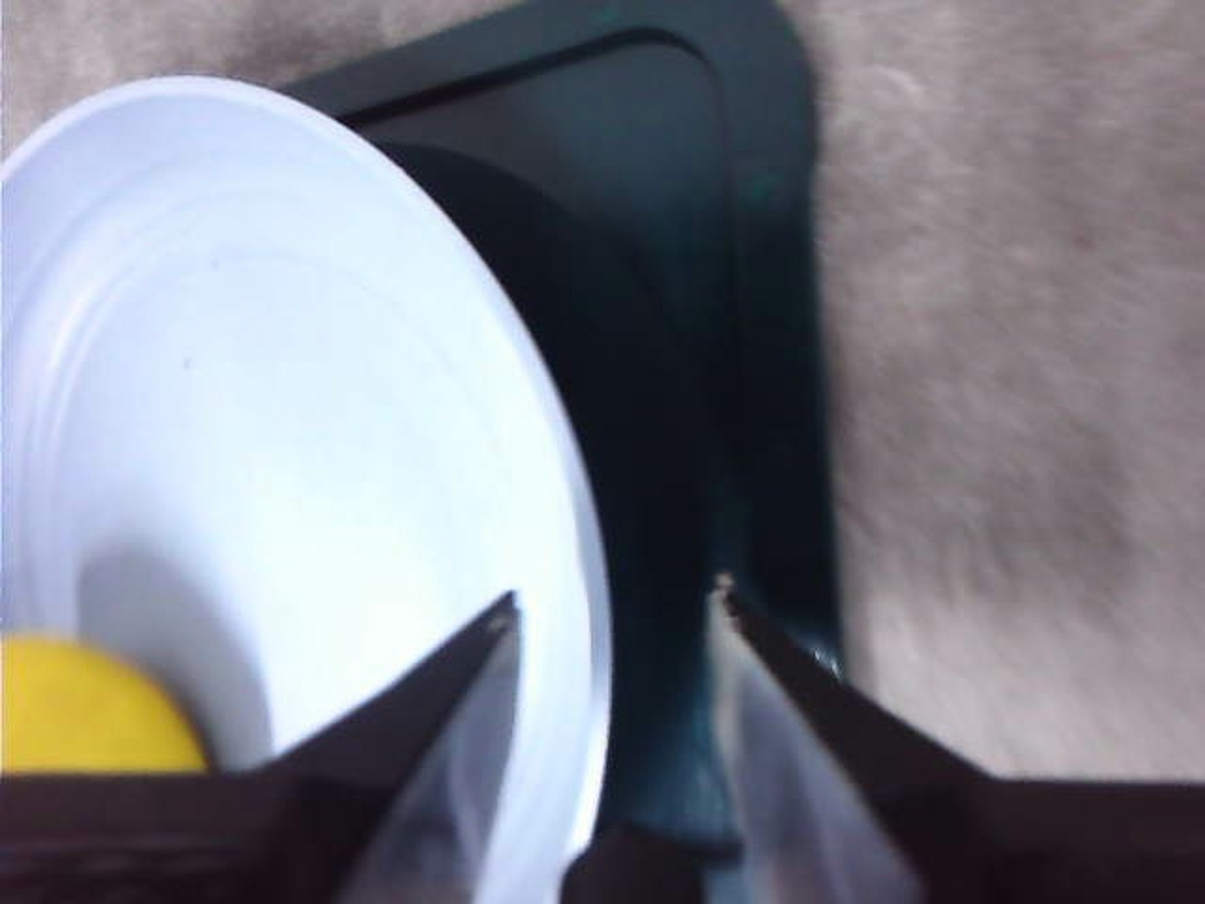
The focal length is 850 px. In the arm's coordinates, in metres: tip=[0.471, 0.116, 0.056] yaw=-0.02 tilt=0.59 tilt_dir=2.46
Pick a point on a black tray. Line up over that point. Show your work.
Black tray: at (616, 149)
Going straight down, the gripper lands at: (705, 612)
Offset right in the picture ≈ -0.015 m
Offset up in the picture ≈ 0.081 m
Picture right, in the arm's axes = (cos(yaw), sin(yaw)) = (cos(-0.02), sin(-0.02)) = (1.000, -0.020)
Picture up, in the arm's axes = (-sin(yaw), cos(yaw)) = (0.020, 1.000)
Move = offset right · picture right + offset up · picture up = -0.015 · (1.000, -0.020) + 0.081 · (0.020, 1.000) = (-0.013, 0.081) m
Goal = tip + move = (0.471, 0.116) + (-0.013, 0.081) = (0.458, 0.197) m
Distance to move = √((-0.013)² + 0.081²) = 0.082 m
Lined up already (within 0.02 m)? 0.082 ≥ 0.02, so no
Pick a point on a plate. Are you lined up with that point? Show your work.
Plate: at (290, 447)
Going straight down, the gripper lands at: (705, 612)
Offset right in the picture ≈ -0.093 m
Offset up in the picture ≈ 0.027 m
Picture right, in the arm's axes = (cos(yaw), sin(yaw)) = (cos(-0.02), sin(-0.02)) = (1.000, -0.020)
Picture up, in the arm's axes = (-sin(yaw), cos(yaw)) = (0.020, 1.000)
Move = offset right · picture right + offset up · picture up = -0.093 · (1.000, -0.020) + 0.027 · (0.020, 1.000) = (-0.092, 0.029) m
Goal = tip + move = (0.471, 0.116) + (-0.092, 0.029) = (0.379, 0.145) m
Distance to move = √((-0.092)² + 0.029²) = 0.096 m
Lined up (within 0.02 m)? 0.096 ≥ 0.02, so no
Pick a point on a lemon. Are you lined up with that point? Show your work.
Lemon: at (81, 710)
Going straight down, the gripper lands at: (705, 612)
Offset right in the picture ≈ -0.123 m
Offset up in the picture ≈ -0.027 m
Picture right, in the arm's axes = (cos(yaw), sin(yaw)) = (cos(-0.02), sin(-0.02)) = (1.000, -0.020)
Picture up, in the arm's axes = (-sin(yaw), cos(yaw)) = (0.020, 1.000)
Move = offset right · picture right + offset up · picture up = -0.123 · (1.000, -0.020) + (-0.027) · (0.020, 1.000) = (-0.124, -0.025) m
Goal = tip + move = (0.471, 0.116) + (-0.124, -0.025) = (0.347, 0.091) m
Distance to move = √((-0.124)² + (-0.025)²) = 0.126 m
Lined up (within 0.02 m)? 0.126 ≥ 0.02, so no
